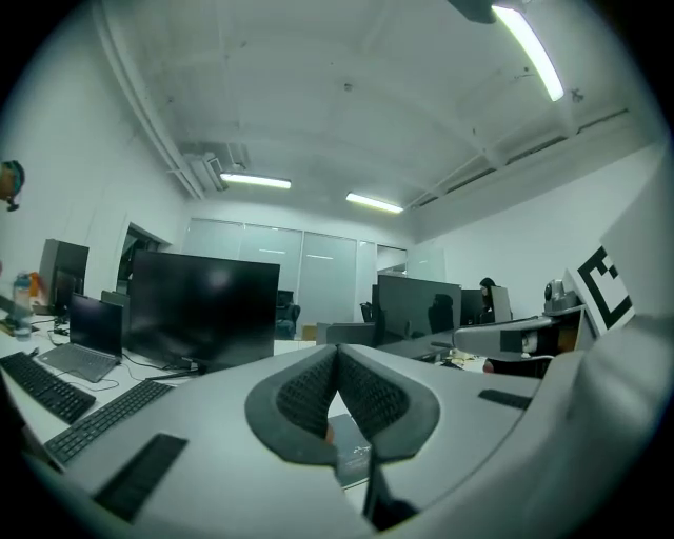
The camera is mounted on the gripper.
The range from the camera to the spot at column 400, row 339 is 0.61 m.
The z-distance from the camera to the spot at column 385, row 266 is 4.06 m.
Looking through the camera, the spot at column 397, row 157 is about 2.74 m away.
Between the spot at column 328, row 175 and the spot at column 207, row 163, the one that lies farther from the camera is the spot at column 328, row 175.
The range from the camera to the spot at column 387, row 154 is 2.71 m.
